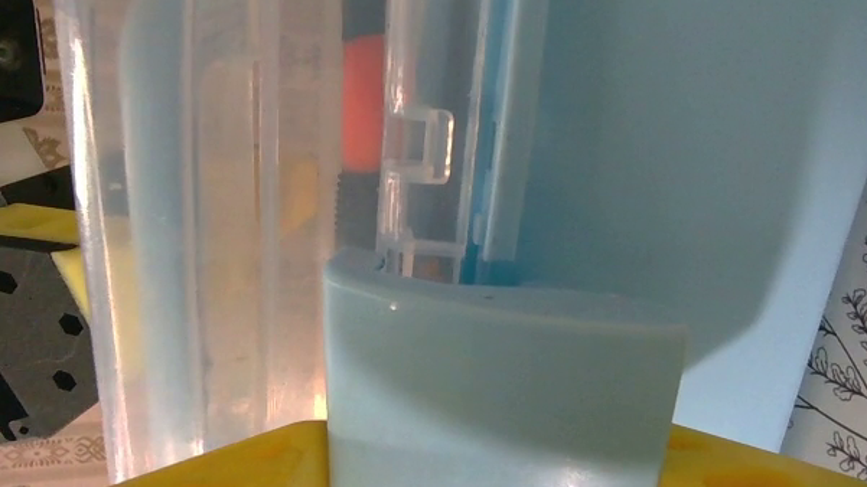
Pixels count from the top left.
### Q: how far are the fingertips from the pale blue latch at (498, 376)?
roughly 1 in

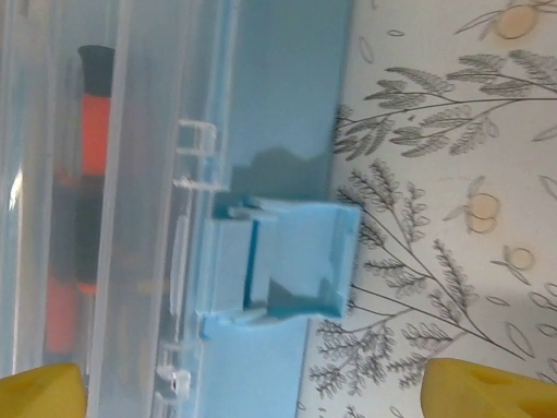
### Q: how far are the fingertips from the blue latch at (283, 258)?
roughly 3 in

